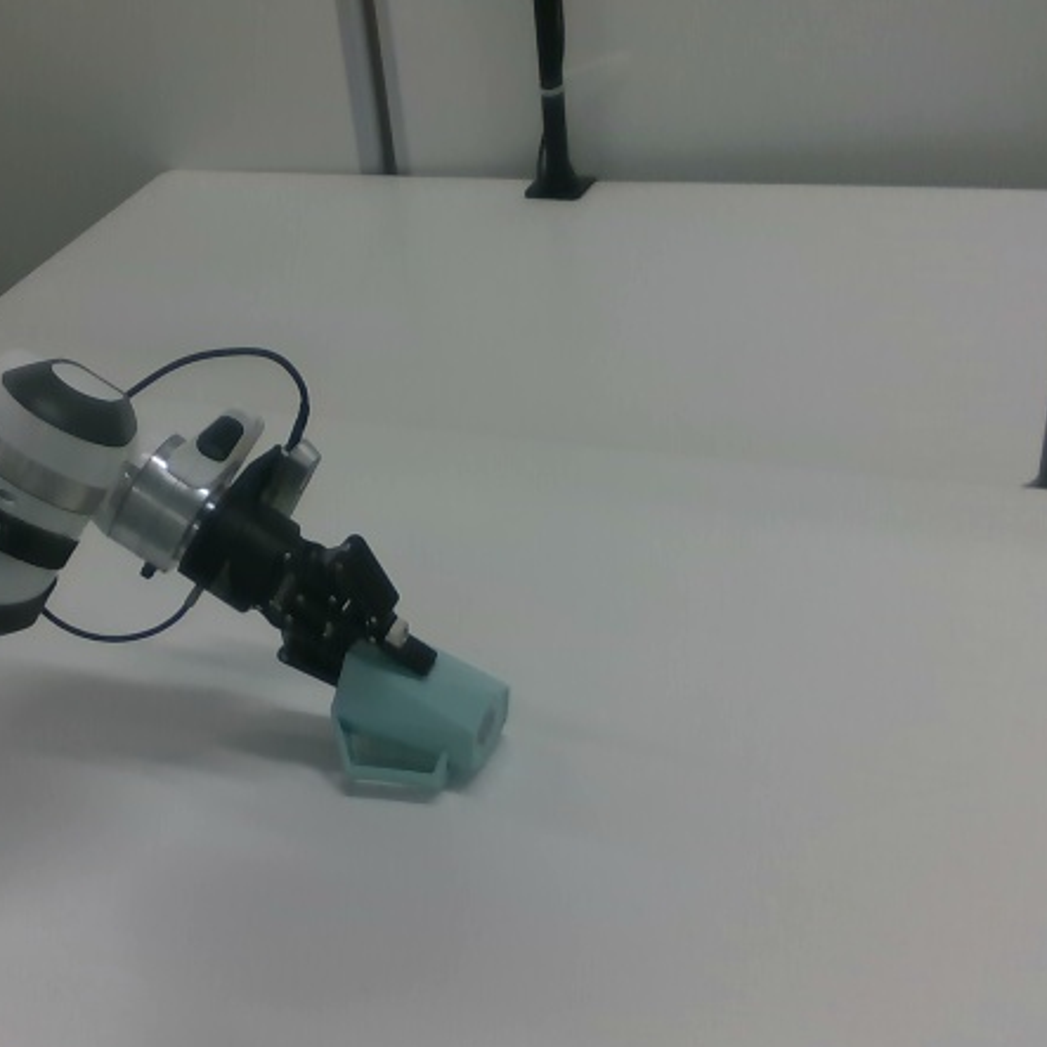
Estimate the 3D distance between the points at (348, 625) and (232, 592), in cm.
8.2
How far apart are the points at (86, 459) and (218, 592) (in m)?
0.149
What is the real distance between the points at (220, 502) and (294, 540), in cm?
5.7
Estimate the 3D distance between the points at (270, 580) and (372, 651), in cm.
8.6
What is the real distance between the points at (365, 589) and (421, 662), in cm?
6.9
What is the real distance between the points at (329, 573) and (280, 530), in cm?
4.4
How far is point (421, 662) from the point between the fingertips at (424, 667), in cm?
1.3
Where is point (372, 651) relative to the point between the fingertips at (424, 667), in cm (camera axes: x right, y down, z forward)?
-3.6, -1.1, 0.2
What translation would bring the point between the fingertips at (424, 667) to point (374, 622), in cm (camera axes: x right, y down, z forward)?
-3.5, -3.3, -2.4
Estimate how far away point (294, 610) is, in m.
0.989
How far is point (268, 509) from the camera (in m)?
0.983
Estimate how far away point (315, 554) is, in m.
0.962
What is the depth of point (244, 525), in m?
0.963
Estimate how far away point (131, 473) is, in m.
0.957
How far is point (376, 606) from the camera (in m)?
0.956
